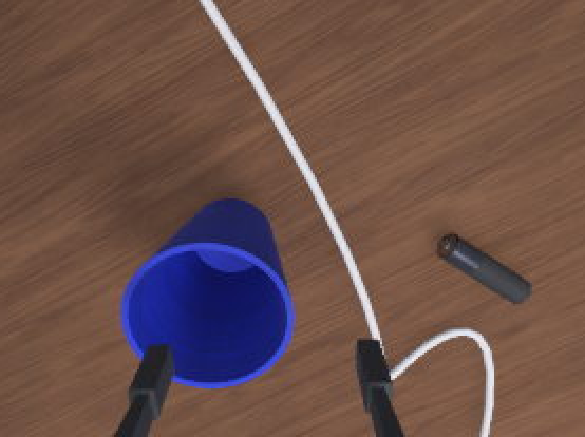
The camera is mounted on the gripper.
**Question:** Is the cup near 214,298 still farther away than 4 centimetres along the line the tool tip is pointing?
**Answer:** yes

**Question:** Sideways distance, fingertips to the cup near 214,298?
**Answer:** 3.5 centimetres left

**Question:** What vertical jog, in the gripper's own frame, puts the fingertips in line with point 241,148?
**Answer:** 4.8 centimetres up

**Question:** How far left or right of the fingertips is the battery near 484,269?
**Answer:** 13.3 centimetres right

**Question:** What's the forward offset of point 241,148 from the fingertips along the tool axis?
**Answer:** 11.5 centimetres

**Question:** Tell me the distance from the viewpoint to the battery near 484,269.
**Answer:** 24.7 centimetres

